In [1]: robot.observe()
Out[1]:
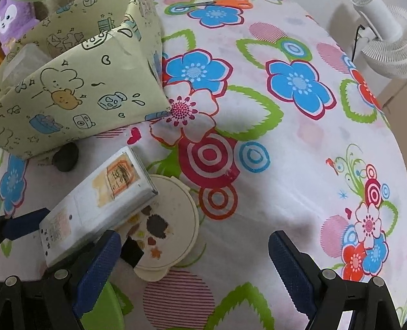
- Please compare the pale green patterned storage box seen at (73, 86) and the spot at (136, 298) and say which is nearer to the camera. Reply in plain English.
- Of the pale green patterned storage box seen at (73, 86) and the spot at (136, 298), the lower depth value goes to the pale green patterned storage box seen at (73, 86).
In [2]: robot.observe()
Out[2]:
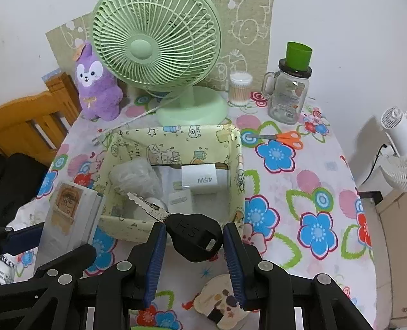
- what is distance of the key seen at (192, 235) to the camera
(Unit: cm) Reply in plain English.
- The key seen at (192, 235) sits 11.6 centimeters from the camera.
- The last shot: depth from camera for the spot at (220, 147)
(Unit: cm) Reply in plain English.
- The range from the camera to the spot at (220, 147) is 31.1 centimeters.
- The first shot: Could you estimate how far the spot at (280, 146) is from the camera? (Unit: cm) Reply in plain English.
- Measured from the camera, the spot at (280, 146) is 16.1 centimeters away.
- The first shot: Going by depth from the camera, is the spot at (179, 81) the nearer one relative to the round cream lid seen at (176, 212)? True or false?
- False
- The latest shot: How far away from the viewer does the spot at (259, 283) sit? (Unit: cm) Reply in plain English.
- Measured from the camera, the spot at (259, 283) is 6.9 centimeters away.
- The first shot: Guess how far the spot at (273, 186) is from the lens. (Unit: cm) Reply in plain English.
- From the lens, the spot at (273, 186) is about 15.0 centimeters away.
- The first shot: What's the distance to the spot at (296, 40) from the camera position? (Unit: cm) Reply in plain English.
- The distance between the lens and the spot at (296, 40) is 21.1 centimeters.
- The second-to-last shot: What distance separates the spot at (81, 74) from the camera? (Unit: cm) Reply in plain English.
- Measured from the camera, the spot at (81, 74) is 10.0 centimeters away.
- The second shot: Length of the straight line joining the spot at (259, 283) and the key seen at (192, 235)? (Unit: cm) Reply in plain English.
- The spot at (259, 283) and the key seen at (192, 235) are 5.6 centimeters apart.
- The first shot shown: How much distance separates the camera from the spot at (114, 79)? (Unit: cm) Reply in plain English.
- The image puts the spot at (114, 79) at a depth of 11.3 centimeters.
